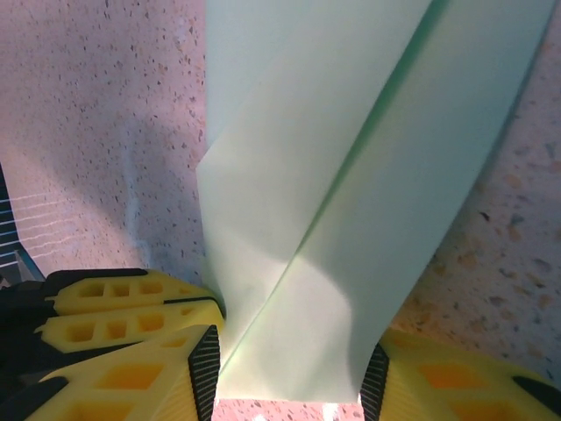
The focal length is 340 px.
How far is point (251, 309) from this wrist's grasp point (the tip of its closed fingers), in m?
0.044

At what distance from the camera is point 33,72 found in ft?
0.877

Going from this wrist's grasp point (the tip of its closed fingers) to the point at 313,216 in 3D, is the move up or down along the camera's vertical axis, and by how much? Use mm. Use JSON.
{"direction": "up", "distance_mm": 34}

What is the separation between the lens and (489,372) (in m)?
0.063

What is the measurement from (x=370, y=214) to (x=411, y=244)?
13 millimetres

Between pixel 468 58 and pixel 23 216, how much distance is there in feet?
1.778

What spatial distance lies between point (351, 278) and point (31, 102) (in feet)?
1.074

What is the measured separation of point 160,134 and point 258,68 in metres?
0.070

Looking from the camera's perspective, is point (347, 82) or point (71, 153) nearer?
point (347, 82)

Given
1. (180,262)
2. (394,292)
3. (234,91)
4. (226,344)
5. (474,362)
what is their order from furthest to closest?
(180,262) → (226,344) → (234,91) → (394,292) → (474,362)

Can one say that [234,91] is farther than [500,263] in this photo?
Yes

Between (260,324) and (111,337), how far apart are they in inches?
2.14

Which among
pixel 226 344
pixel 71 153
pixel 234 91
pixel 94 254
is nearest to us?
pixel 234 91

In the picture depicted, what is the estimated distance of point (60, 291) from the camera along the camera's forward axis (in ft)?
0.446

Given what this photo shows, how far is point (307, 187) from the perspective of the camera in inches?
4.06

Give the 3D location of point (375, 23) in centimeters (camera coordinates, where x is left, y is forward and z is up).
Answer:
(-2.1, 7.8, 4.4)

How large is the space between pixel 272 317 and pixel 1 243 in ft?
2.029

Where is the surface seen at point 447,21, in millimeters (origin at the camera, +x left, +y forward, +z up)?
(-33, 68, 39)

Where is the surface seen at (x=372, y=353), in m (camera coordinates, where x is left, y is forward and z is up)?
(-0.020, 0.077, -0.031)

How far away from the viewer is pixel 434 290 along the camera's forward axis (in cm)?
8.4

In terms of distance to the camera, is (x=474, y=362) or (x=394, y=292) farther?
(x=394, y=292)

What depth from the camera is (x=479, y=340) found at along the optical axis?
7.9 centimetres

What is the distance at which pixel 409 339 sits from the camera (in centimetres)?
7.8

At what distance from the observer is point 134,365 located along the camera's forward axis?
0.069 m

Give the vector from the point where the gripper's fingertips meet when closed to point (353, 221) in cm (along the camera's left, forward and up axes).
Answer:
(-1.8, 0.1, 3.3)

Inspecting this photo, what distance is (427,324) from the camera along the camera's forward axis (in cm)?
8.8

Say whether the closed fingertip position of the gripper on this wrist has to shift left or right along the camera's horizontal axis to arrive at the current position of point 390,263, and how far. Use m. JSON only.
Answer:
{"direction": "right", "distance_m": 0.027}
